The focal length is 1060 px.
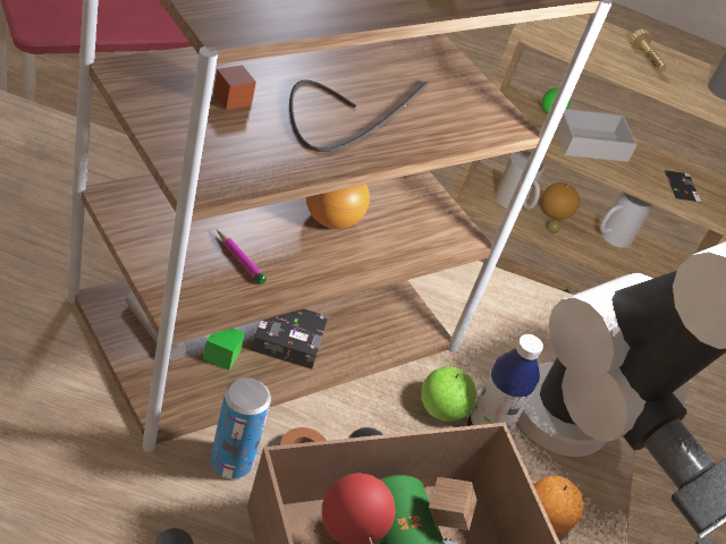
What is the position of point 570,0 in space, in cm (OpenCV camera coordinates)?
(21.5, -28.3, 110.7)

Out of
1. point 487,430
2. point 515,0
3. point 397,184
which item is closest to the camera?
point 515,0

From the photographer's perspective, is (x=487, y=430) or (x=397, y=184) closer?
(x=487, y=430)

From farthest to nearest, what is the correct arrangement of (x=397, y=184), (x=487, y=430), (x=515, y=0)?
(x=397, y=184) > (x=487, y=430) > (x=515, y=0)

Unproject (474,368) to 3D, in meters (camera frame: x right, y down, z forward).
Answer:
(0.157, 0.136, 1.492)

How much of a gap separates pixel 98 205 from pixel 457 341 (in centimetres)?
53.3

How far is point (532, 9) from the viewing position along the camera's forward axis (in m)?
1.074

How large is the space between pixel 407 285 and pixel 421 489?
0.407m

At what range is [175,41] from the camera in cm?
237.5

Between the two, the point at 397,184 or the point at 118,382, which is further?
the point at 397,184

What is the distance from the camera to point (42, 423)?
1264 millimetres

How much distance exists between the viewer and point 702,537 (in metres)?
1.250

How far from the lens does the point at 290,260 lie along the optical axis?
1.273 meters

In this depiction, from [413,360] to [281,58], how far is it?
0.471m

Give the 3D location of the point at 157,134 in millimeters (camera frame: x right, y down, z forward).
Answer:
(-213, -142, 1091)

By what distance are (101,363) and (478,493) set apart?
506 mm

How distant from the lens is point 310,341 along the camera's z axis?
1398 mm

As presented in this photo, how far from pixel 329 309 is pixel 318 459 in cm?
32.3

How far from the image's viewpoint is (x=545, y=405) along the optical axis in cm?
142.1

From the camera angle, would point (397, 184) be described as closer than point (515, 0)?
No

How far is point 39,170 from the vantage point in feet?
5.166

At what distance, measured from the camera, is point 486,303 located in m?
1.593

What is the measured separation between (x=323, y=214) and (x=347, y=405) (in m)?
0.266
